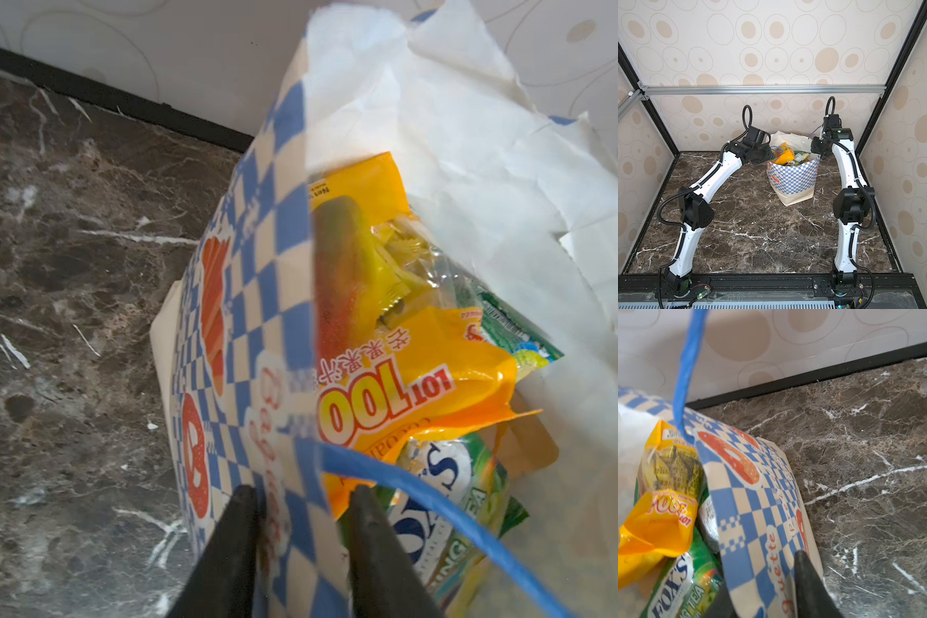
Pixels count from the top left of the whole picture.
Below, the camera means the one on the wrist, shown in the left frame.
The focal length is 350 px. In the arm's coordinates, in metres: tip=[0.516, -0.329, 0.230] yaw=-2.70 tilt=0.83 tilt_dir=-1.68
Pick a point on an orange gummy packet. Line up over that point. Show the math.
Orange gummy packet: pixel (413, 385)
Spot straight below the gripper: (162, 430)
Error right in the picture ≈ 0.069 m
Error up in the picture ≈ 0.031 m
Picture right, in the arm's axes = (cos(yaw), sin(yaw)) = (cos(-2.70), sin(-2.70)) = (-0.904, -0.427)
Picture up, in the arm's axes = (-sin(yaw), cos(yaw)) = (0.427, -0.904)
Move = error right * picture right + error up * picture up = 0.069 * (-0.904, -0.427) + 0.031 * (0.427, -0.904) = (-0.049, -0.057) m
Target = tip + move = (0.516, -0.329) + (-0.049, -0.057) = (0.467, -0.386) m
Distance to move = sqrt((-0.049)^2 + (-0.057)^2) = 0.075 m
Lined up already (within 0.02 m)? 0.075 >= 0.02, so no
